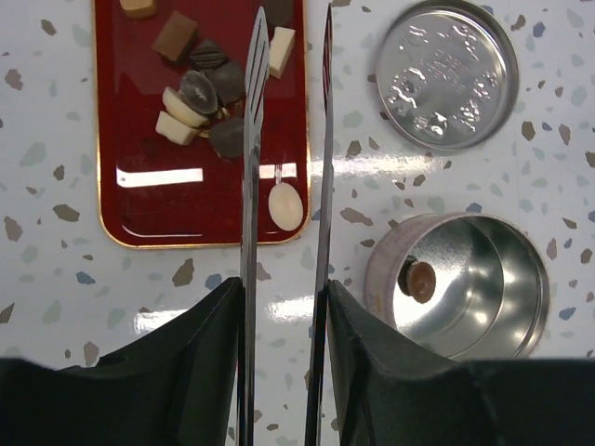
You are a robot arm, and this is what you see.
Input: If I'm looking through this camera, how far away is the red tray located at (167,200)? (Unit: inches)
Output: The depth at the red tray located at (167,200) is 11.9 inches.
Input: Need the closer of point (343,305) and the open round tin located at (501,321) to the camera.
Output: Of point (343,305) and the open round tin located at (501,321), the one in front from the camera's view is point (343,305).
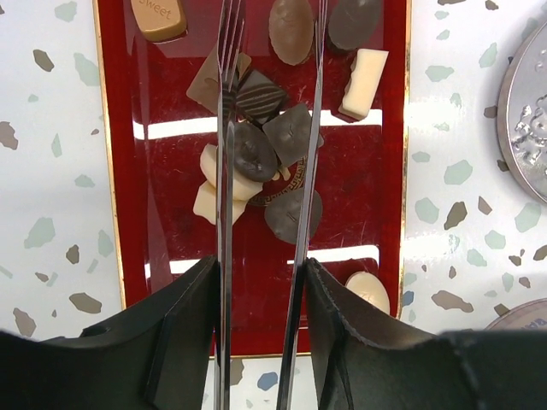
Input: If I'm looking through this camera, how far away is the dark ridged chocolate located at (258,93)? (Unit: inches)
Output: The depth at the dark ridged chocolate located at (258,93) is 7.2 inches.
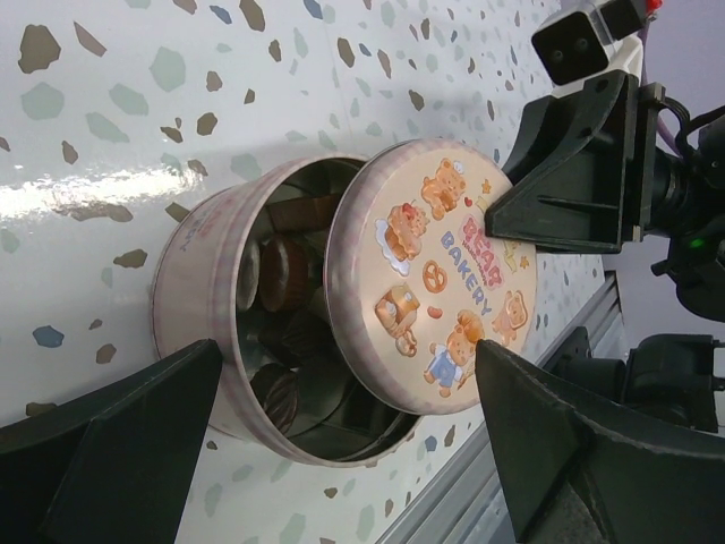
Input: If I'm looking through this camera, how far away is the chocolate located at (283,272)? (Unit: inches)
Output: The depth at the chocolate located at (283,272) is 8.0 inches.
